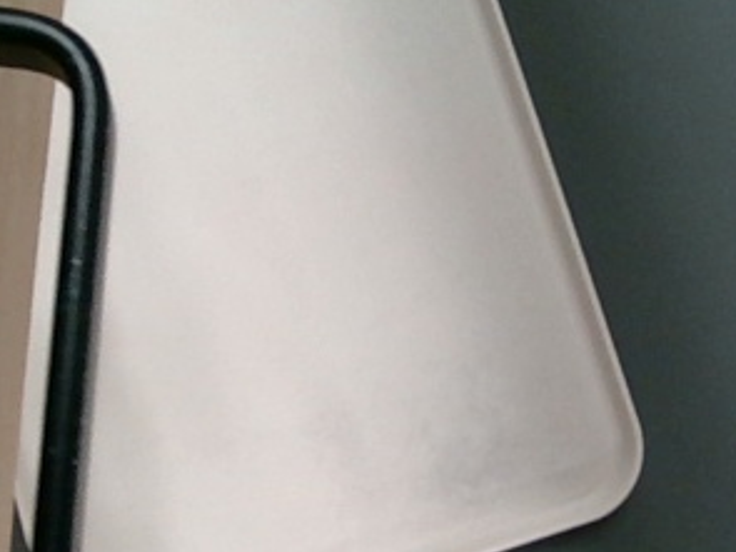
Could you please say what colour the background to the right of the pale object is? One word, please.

Grey

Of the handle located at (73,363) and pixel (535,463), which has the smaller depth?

The handle located at (73,363)

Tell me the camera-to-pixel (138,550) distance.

Approximately 407 mm

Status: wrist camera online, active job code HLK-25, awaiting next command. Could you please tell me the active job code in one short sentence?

The active job code is HLK-25.

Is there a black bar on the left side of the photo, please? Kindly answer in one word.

Yes

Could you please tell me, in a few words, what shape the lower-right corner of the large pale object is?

Smoothly rounded

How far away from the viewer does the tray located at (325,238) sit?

Approximately 442 mm

